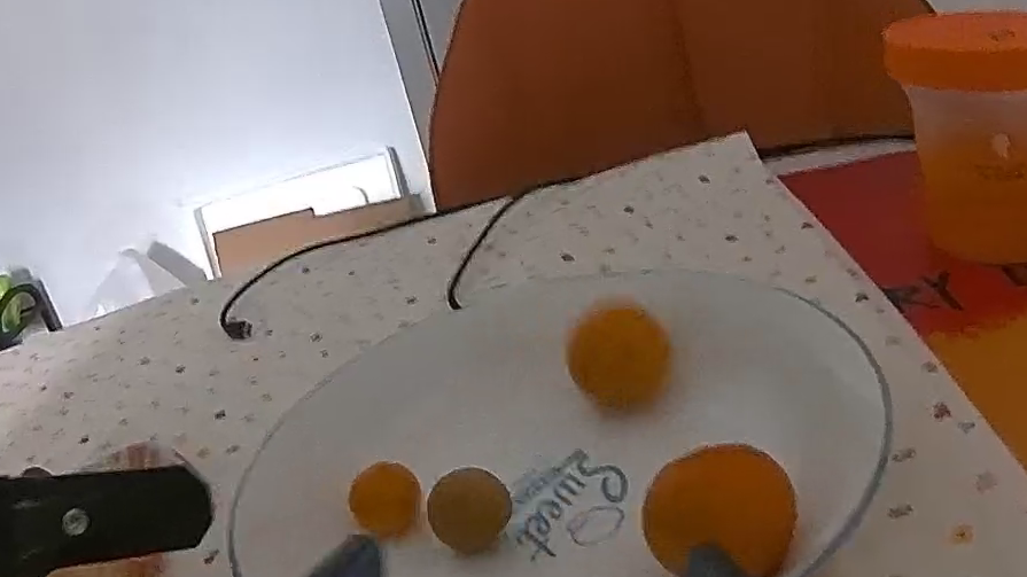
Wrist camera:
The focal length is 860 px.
If a robot used the larger orange near 718,509's position as its estimate of where the small orange fruit near 383,496 is, which way would that estimate be off in the image, left or right?
right
First claim: the larger orange near 718,509 is nearer the camera than the orange-lidded cup near 988,122. Second claim: the orange-lidded cup near 988,122 is nearer the camera than the larger orange near 718,509. Which is false, the first claim or the second claim?
the second claim
Someone says the larger orange near 718,509 is nearer to the camera than the orange-lidded cup near 988,122. Are they right?
yes
Would the blurred orange near 619,356 have a bigger row number than the olive-green fruit near 467,509 in an image array where row 0 is the top?
no
If motion from the small orange fruit near 383,496's position to the larger orange near 718,509's position continued one more equal step, would it end up to the left or right of the larger orange near 718,509?
right
Of the two sideways gaps around the white plate near 827,351, is the gap to the left border the larger one?
yes
